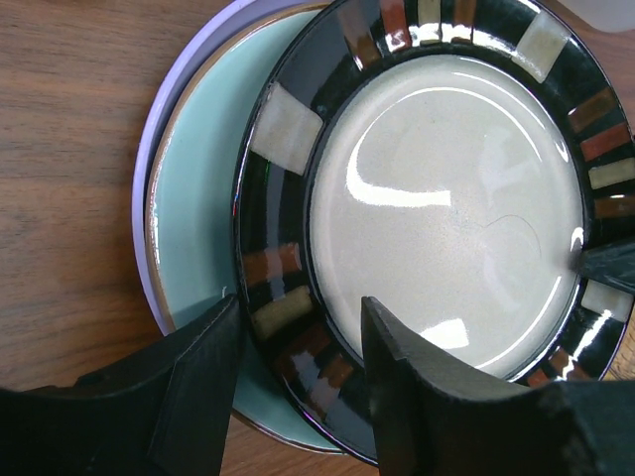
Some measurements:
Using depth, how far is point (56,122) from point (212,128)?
5.4 centimeters
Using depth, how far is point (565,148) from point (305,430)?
19.7 centimeters
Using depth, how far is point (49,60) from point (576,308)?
26.7 centimeters
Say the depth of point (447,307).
19.1 centimeters
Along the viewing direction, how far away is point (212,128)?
13.9 centimeters
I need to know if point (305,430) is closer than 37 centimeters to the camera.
Yep
